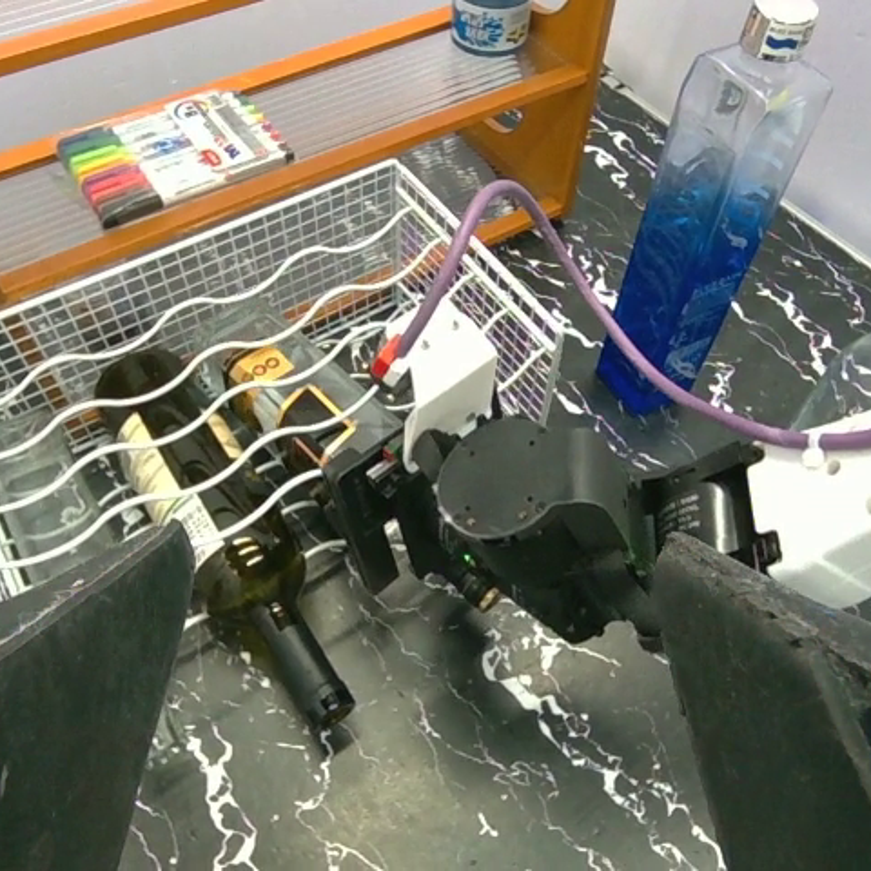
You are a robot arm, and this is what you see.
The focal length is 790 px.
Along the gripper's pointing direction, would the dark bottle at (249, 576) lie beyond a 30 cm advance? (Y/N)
N

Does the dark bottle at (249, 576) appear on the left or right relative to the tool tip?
Looks like left.

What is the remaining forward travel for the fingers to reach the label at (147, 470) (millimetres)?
Roughly 231 mm.

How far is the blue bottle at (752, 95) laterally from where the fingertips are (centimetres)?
Approximately 17.2 cm to the right.

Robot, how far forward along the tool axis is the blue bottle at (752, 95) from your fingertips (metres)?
0.323 m from the fingertips.

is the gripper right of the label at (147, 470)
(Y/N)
Y

